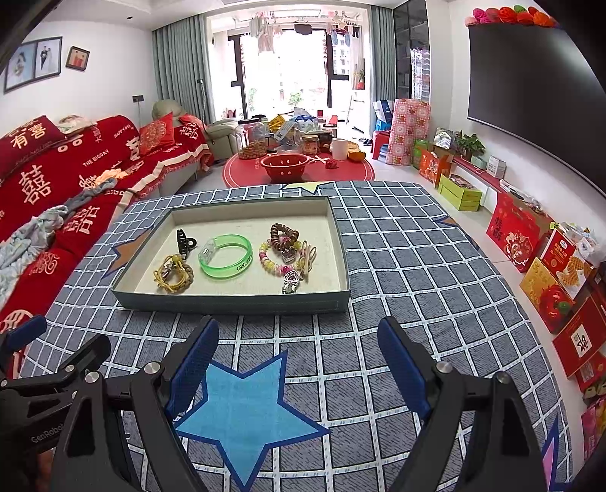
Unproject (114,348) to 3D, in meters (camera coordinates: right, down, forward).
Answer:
(-0.223, 0.119, 0.190)

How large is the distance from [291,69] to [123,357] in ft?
15.861

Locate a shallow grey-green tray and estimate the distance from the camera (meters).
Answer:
(227, 303), 0.223 meters

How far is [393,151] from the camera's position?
89.93 inches

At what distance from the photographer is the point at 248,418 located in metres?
0.150

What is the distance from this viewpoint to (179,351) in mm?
71

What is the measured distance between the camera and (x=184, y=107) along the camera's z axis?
2598mm

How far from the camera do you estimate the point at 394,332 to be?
8.6 centimetres

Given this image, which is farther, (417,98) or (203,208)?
(417,98)

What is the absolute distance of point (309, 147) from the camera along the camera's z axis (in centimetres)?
112.0

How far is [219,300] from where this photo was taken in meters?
0.220

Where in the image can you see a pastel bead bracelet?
(272, 265)

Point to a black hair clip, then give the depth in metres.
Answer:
(184,240), 0.310 metres

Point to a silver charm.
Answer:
(291, 282)

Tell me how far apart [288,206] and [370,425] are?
0.333 meters

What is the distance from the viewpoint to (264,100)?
12.853 feet

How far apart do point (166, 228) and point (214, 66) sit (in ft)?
12.132

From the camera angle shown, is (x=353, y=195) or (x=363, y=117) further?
(x=363, y=117)

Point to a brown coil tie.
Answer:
[283, 232]

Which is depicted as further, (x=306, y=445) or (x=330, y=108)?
(x=330, y=108)

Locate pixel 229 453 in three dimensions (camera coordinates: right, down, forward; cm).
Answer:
(-5.7, 16.3, 12.3)

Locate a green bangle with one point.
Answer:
[225,257]

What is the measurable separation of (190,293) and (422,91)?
2.943m
